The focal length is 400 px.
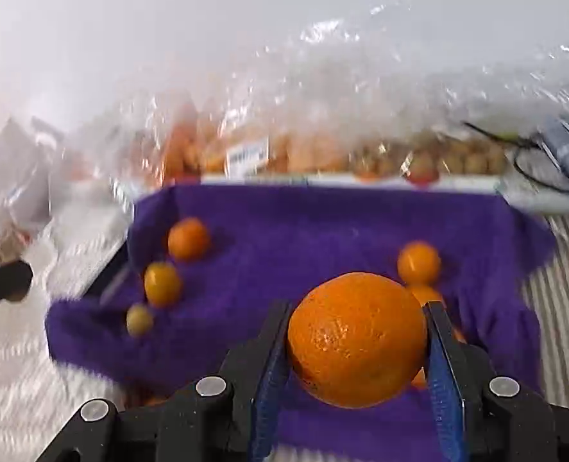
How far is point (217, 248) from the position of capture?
36.0cm

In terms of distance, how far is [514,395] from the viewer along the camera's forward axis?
6.7cm

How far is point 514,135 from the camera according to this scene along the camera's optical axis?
34.2cm

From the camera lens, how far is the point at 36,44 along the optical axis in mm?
560

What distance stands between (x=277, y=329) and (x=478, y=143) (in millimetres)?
332

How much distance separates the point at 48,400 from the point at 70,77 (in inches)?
21.06

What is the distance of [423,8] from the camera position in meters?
0.360

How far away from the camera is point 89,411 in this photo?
0.240 ft

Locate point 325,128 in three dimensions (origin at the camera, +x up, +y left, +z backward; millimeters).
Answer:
(106, -41, -401)

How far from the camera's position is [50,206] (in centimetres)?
60.6

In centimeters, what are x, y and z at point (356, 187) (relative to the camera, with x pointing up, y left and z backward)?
(3.7, -6.1, -32.9)

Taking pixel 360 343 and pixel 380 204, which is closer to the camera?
pixel 360 343

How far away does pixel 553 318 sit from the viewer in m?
0.219

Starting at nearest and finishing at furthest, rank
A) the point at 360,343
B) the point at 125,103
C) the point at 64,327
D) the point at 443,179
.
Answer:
the point at 360,343, the point at 64,327, the point at 443,179, the point at 125,103

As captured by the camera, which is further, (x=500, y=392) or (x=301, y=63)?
(x=301, y=63)

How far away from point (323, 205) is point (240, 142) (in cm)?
15.5

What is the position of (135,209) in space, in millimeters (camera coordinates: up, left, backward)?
(21, 158, -395)

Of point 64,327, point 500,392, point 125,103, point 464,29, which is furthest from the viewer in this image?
point 125,103

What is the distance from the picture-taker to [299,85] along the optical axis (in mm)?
412

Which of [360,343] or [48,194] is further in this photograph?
[48,194]

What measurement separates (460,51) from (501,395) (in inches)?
16.06

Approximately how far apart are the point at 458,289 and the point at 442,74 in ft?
0.652

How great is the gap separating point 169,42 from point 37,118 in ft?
1.329
